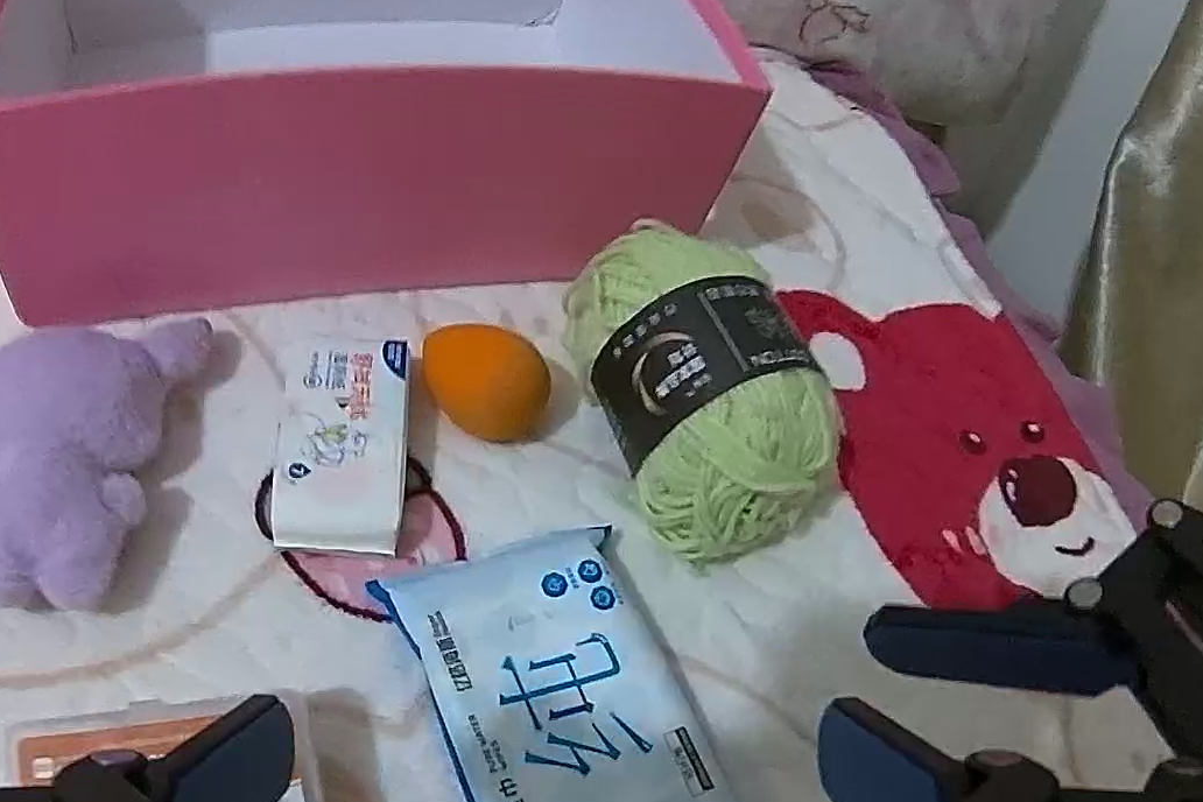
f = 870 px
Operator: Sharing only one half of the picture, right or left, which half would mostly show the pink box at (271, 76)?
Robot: left
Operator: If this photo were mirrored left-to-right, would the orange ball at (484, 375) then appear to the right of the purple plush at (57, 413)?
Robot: no
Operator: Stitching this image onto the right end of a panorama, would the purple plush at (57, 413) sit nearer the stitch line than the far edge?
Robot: yes
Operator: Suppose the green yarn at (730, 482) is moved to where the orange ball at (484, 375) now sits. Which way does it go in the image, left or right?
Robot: left
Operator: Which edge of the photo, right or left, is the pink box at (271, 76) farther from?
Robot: right
